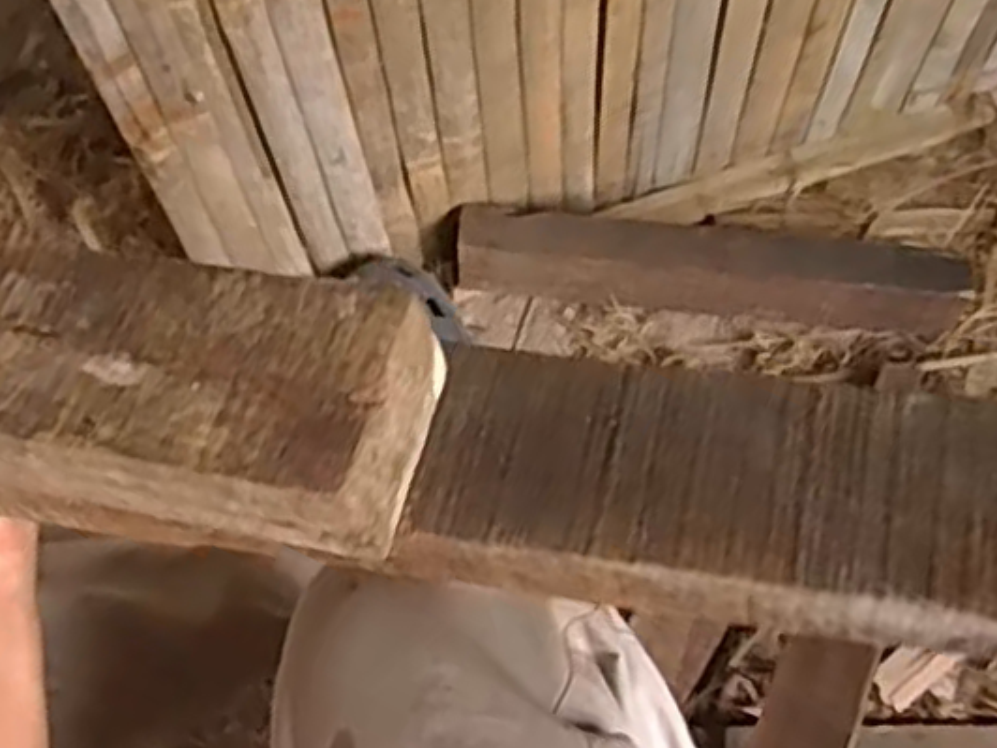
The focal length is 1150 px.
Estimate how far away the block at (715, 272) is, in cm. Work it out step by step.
Opposite edges: (455, 243), (972, 296)
True span ~ 37.8 cm
Span in the image = sqrt((972 - 455)**2 + (296 - 243)**2) = 520 px
Distance = focal length * true span / span in the image = 1150 * 37.8 / 520 = 83.6 cm
